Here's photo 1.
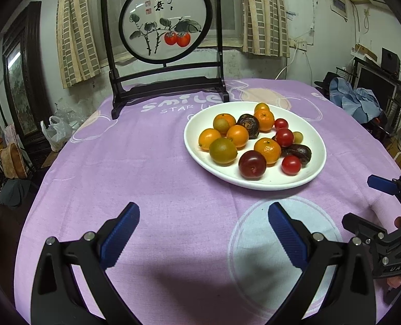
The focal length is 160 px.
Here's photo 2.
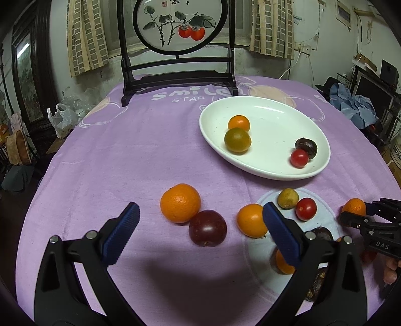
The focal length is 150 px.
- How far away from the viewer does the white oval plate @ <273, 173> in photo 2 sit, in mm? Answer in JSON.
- {"result_mm": 170}
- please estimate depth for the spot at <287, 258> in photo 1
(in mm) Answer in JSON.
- {"result_mm": 136}
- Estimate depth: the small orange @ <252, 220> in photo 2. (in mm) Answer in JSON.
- {"result_mm": 141}
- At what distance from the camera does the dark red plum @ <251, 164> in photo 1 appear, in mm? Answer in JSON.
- {"result_mm": 196}
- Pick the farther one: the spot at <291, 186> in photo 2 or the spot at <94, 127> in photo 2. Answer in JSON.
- {"result": "spot at <94, 127> in photo 2"}
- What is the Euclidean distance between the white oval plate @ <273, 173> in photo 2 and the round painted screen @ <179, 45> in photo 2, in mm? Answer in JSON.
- {"result_mm": 434}
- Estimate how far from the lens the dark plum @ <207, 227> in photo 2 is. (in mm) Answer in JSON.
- {"result_mm": 134}
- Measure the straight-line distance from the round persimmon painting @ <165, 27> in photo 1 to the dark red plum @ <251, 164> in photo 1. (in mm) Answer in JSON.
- {"result_mm": 434}
